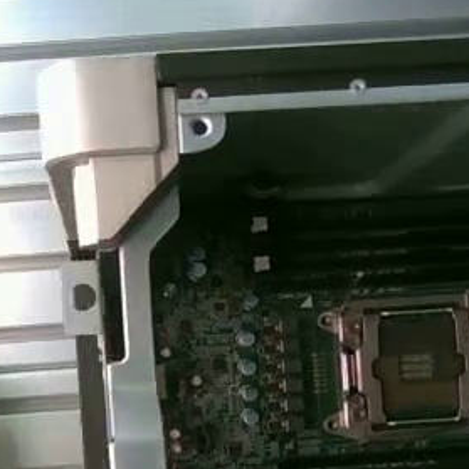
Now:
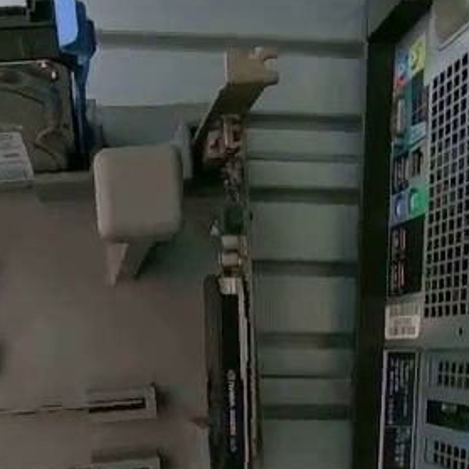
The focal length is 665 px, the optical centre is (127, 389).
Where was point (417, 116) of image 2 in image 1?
hidden
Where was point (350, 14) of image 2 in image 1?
[66, 227]
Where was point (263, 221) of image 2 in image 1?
[0, 433]
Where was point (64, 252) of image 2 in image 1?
out of view
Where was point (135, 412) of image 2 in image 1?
out of view
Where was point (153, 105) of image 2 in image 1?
out of view
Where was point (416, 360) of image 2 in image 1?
out of view
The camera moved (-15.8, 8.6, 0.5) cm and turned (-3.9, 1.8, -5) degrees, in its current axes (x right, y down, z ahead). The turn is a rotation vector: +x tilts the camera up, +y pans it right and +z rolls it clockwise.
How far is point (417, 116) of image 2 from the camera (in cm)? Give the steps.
Match in image 1: hidden, so can't triangulate
Estimated depth ≈ 31.7 cm
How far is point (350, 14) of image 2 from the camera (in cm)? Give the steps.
Match in image 1: (66, 227)
Lens distortion: too large to triangulate
Estimated depth ≈ 35.7 cm
